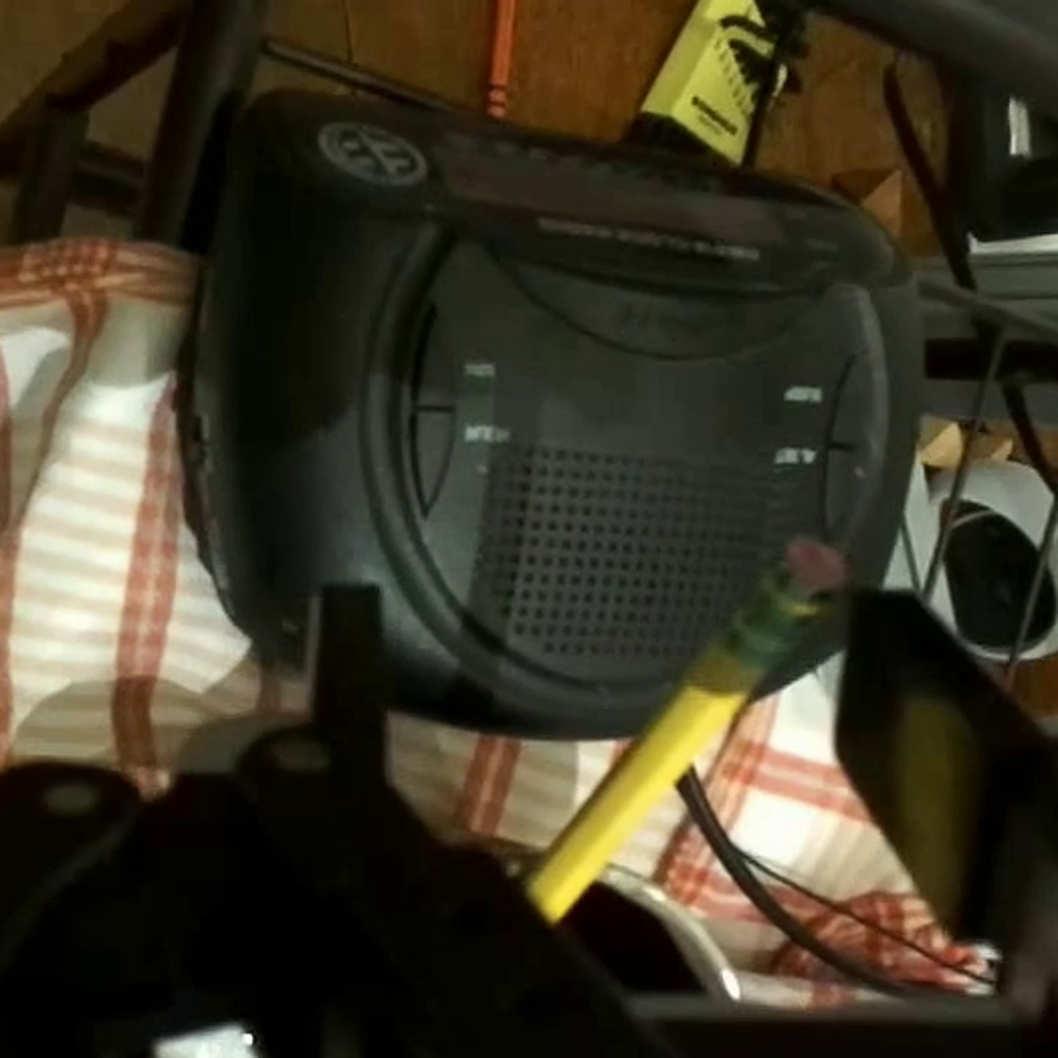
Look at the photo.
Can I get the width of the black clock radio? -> 13 centimeters
